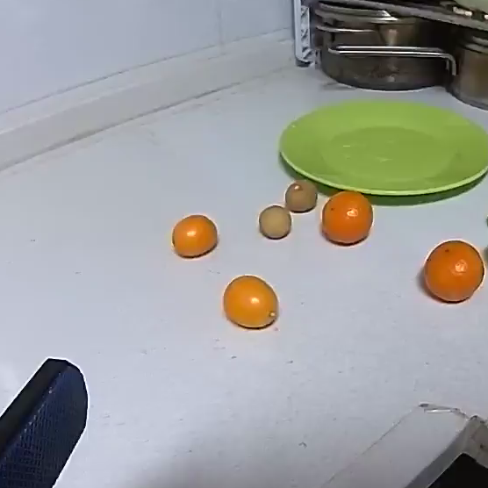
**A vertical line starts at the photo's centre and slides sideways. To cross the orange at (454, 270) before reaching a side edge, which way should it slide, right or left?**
right

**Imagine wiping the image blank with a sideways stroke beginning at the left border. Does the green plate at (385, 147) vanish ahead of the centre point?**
no

